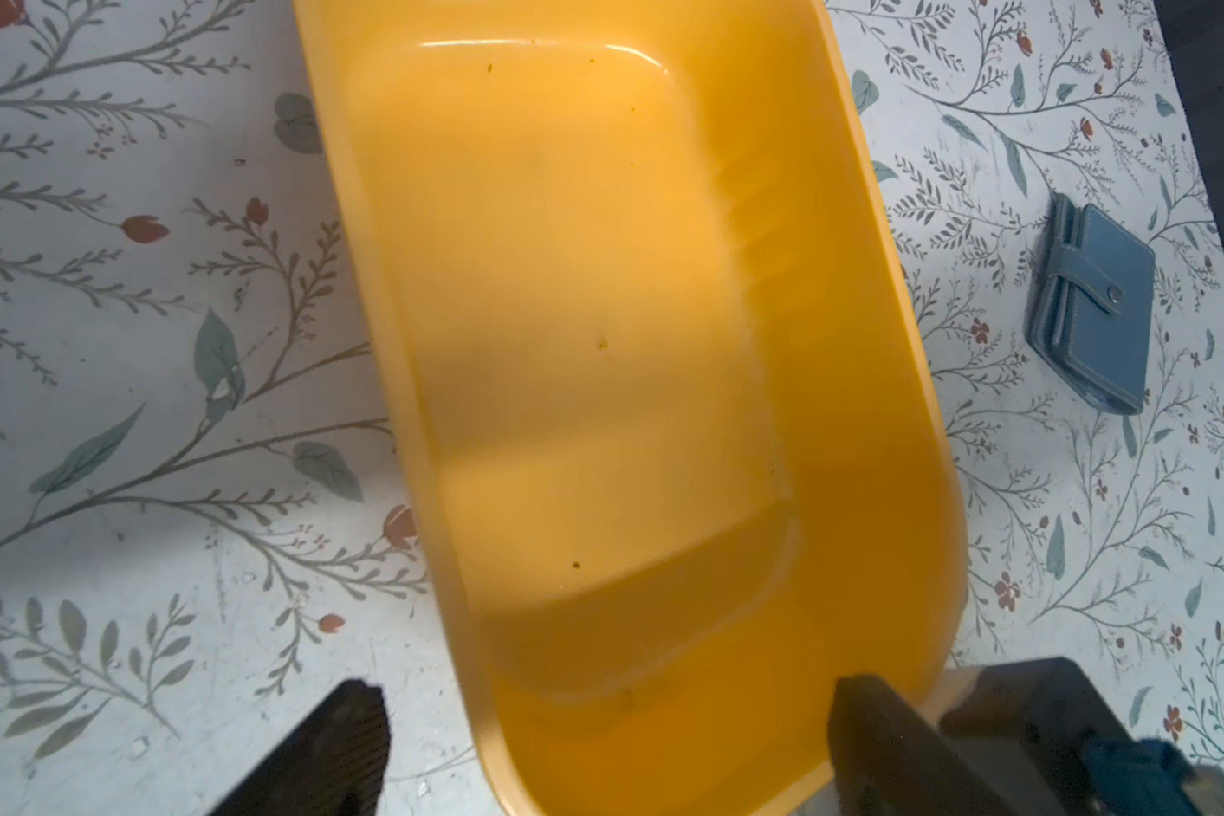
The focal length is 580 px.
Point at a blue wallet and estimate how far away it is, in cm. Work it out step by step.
Position in the image: (1091, 314)
Opposite edges: (1082, 397), (1100, 210)
Size in pixels = √((1100 - 1082)² + (397 - 210)²) = 188 px
True size ≈ 10.9 cm
Distance = focal length · true size / size in pixels = 580 · 10.9 / 188 = 33.6 cm
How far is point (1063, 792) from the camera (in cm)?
14.0
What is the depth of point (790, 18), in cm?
19.7
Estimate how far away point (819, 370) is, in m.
0.216
